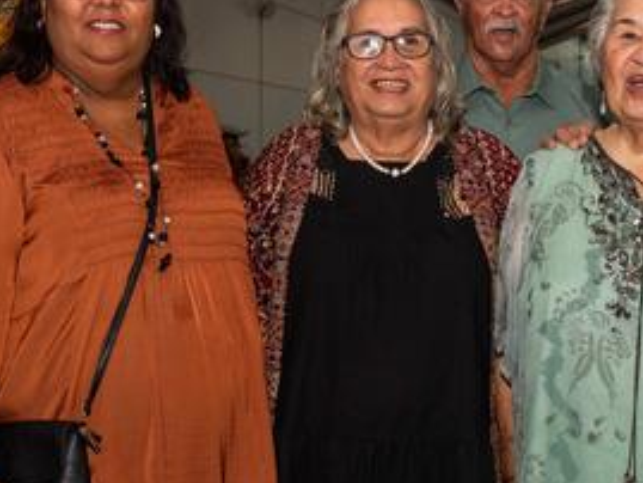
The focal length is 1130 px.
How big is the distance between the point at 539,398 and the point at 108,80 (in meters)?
1.14

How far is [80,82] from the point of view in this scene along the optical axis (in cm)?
245

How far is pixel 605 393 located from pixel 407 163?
0.73 metres

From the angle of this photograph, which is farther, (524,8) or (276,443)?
(524,8)

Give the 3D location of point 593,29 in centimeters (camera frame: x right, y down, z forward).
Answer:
(62, -48, 253)

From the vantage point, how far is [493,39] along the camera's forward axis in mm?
3565

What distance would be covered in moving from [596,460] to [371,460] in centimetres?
50

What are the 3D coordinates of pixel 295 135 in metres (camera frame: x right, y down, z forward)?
(-0.06, -0.26, 2.76)

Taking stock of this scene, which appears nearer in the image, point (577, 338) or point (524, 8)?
point (577, 338)

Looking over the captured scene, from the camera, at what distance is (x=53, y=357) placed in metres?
2.25

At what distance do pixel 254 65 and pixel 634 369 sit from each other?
36.8 feet

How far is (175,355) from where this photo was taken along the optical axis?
7.63ft

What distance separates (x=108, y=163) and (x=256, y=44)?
11.0m

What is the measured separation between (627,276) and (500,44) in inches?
55.3

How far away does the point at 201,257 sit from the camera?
7.92 feet

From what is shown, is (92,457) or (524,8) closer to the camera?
(92,457)

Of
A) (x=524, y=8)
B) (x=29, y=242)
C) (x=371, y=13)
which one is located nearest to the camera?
(x=29, y=242)

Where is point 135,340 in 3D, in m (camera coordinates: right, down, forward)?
(-0.37, 0.20, 2.29)

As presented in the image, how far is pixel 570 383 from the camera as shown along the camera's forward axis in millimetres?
2374

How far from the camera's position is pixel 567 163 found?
8.19 ft

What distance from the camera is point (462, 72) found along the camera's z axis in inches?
146

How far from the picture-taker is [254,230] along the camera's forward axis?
2.66 metres

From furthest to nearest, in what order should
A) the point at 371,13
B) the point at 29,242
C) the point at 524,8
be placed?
the point at 524,8 → the point at 371,13 → the point at 29,242
